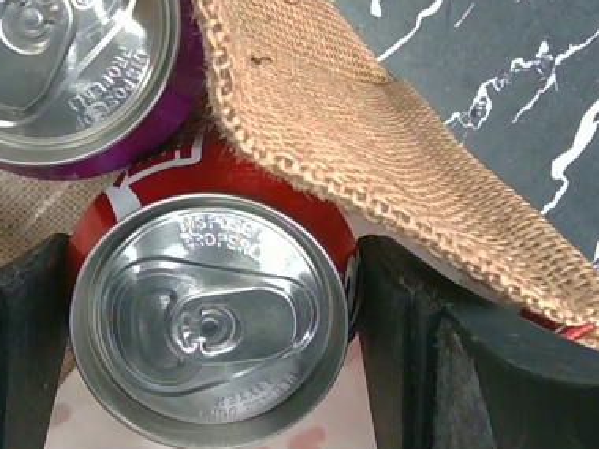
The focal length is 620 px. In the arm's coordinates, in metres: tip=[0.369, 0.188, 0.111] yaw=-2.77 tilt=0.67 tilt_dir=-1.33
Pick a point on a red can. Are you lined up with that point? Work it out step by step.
Red can: at (208, 320)
Going straight down, the gripper lands at: (219, 245)
Offset right in the image ≈ -0.004 m
Offset up in the image ≈ -0.006 m
Image right, in the arm's axes = (cos(yaw), sin(yaw)) = (cos(-2.77), sin(-2.77)) = (-0.932, -0.363)
Image up, in the arm's axes = (-sin(yaw), cos(yaw)) = (0.363, -0.932)
Move = offset right × image right + offset up × image up = -0.004 × (-0.932, -0.363) + (-0.006) × (0.363, -0.932) = (0.002, 0.007) m
New position = tip + move = (0.369, 0.188) + (0.002, 0.007) = (0.371, 0.195) m
Distance to move = √(0.002² + 0.007²) = 0.007 m
Lined up (within 0.02 m)? 0.007 < 0.02, so yes
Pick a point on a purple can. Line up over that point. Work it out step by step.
Purple can: at (29, 13)
Going straight down, the gripper lands at: (219, 245)
Offset right in the image ≈ -0.035 m
Offset up in the image ≈ 0.052 m
Image right, in the arm's axes = (cos(yaw), sin(yaw)) = (cos(-2.77), sin(-2.77)) = (-0.932, -0.363)
Image up, in the arm's axes = (-sin(yaw), cos(yaw)) = (0.363, -0.932)
Move = offset right × image right + offset up × image up = -0.035 × (-0.932, -0.363) + 0.052 × (0.363, -0.932) = (0.051, -0.036) m
New position = tip + move = (0.369, 0.188) + (0.051, -0.036) = (0.420, 0.152) m
Distance to move = √(0.051² + (-0.036)²) = 0.062 m
Lined up already (within 0.02 m)? 0.062 ≥ 0.02, so no
